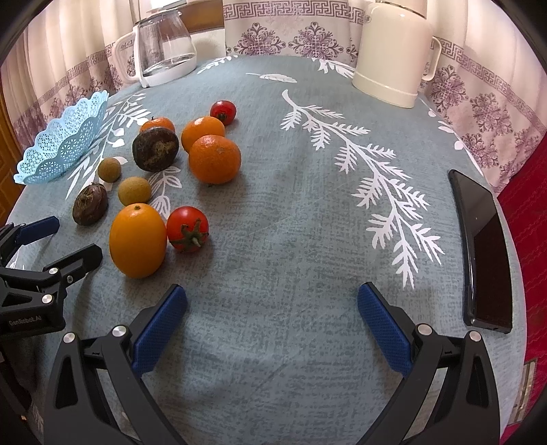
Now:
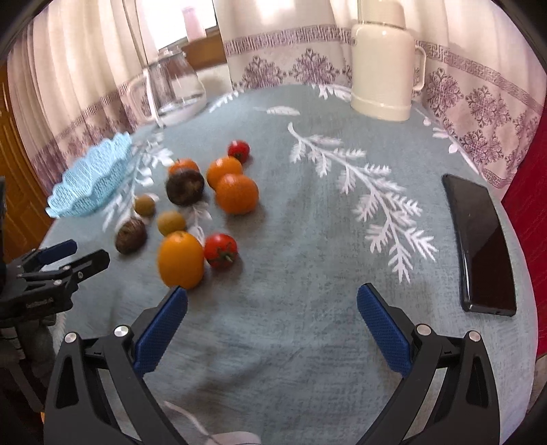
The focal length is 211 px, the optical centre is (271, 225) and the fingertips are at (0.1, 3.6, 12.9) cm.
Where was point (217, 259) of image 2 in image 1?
[182, 241]
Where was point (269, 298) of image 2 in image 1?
[245, 296]
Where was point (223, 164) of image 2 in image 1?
[202, 123]
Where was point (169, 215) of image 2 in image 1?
[133, 181]
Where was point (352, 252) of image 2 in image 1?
[351, 246]
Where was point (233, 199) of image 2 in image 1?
[209, 164]
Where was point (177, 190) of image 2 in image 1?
[146, 152]
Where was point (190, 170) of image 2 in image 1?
[164, 129]
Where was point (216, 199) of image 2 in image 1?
[190, 163]
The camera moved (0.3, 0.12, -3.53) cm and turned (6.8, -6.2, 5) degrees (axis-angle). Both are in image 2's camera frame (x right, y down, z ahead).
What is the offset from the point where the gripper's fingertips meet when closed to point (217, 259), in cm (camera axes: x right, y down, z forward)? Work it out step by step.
Match in image 1: (182, 241)
Lens distortion: small
Without the rotation = (182, 241) rotated by (-6.8, 6.2, -5) degrees = (209, 272)
Parallax in y = 272 - 259 = 13 px
Pixels from centre = 272 - 225 = 47 px
Depth = (focal length × move down - pixels from centre × move ahead) / parallax = (211 × 0.12 - 47 × (-3.53)) / 13 = (25.32 - (-165.91)) / 13 = 191.23 / 13 = 14.7 cm
Right of the camera ≈ -3.9 cm
Down from the camera ≈ 2.5 cm
From the fingertips = (right, down, depth) - fingertips = (-3.9, 2.5, 14.7) - (0.1, 3.6, 12.9) = (-4.0, -1.1, 1.8) cm
Would closing now pinch that exact spot? no
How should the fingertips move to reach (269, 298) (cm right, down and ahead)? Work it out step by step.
Match in image 1: (245, 296)
Lens distortion: small
Without the rotation = (245, 296) rotated by (-6.8, 6.2, -5) degrees = (275, 326)
Parallax in y = 326 - 298 = 28 px
Pixels from centre = 326 - 225 = 101 px
Depth = (focal length × move down - pixels from centre × move ahead) / parallax = (211 × 0.12 - 101 × (-3.53)) / 28 = (25.32 - (-356.53)) / 28 = 381.85 / 28 = 13.6 cm
Right of the camera ≈ -0.2 cm
Down from the camera ≈ 4.9 cm
From the fingertips = (right, down, depth) - fingertips = (-0.2, 4.9, 13.6) - (0.1, 3.6, 12.9) = (-0.3, 1.3, 0.7) cm
Would closing now pinch that exact spot? maybe
